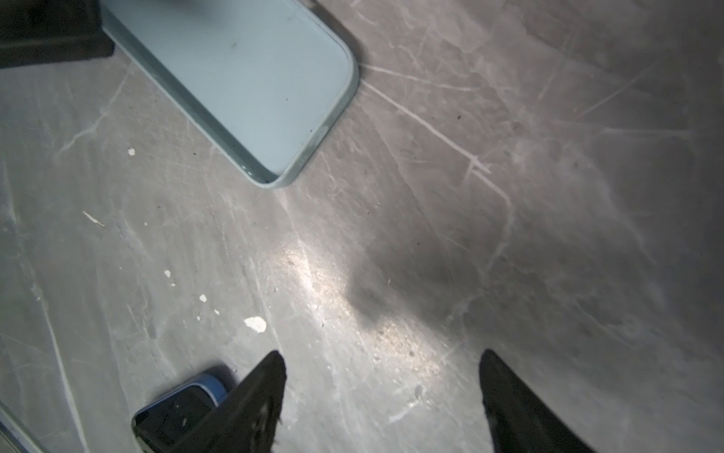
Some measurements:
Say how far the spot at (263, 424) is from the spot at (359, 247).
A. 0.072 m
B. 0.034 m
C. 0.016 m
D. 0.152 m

A

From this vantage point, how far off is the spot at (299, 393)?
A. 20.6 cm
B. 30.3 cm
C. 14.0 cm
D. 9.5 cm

C

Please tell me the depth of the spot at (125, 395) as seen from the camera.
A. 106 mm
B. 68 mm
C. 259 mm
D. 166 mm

D

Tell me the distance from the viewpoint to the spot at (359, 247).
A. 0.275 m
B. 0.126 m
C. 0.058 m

B

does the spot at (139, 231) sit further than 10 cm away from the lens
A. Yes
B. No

A

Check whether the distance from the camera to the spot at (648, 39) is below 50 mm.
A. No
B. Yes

A

